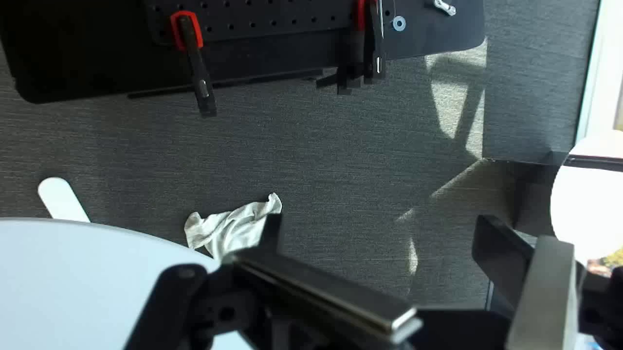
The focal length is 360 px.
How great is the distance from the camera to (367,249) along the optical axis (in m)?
1.368

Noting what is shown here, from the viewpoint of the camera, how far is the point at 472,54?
1382 millimetres

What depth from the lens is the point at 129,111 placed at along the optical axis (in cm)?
109.2

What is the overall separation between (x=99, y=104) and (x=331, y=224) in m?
0.846

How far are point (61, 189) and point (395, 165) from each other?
1107 millimetres

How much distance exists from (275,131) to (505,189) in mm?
1006

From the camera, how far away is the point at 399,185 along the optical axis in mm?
1373

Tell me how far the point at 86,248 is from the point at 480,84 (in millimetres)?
1423

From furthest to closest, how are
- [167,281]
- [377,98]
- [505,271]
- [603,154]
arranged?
[603,154] > [377,98] > [505,271] > [167,281]

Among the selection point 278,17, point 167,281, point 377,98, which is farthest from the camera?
point 377,98

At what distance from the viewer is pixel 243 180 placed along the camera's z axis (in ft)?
3.997

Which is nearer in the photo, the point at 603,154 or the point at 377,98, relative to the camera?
the point at 377,98

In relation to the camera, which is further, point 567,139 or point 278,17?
point 567,139

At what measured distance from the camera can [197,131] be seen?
115.5 cm

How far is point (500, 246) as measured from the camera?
0.138m

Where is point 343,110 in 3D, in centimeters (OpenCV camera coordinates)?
(11.0, -23.8, 127.3)

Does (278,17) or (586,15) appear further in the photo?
(586,15)

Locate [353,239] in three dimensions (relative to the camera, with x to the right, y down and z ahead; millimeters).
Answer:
(151, 237, 1349)

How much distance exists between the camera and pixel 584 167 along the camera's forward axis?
5.020 ft

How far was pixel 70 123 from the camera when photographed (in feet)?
3.464

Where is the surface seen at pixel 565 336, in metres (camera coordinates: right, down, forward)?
(0.057, 0.036, 0.081)

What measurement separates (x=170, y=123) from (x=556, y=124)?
5.110 ft

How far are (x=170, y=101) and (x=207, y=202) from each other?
0.347 m
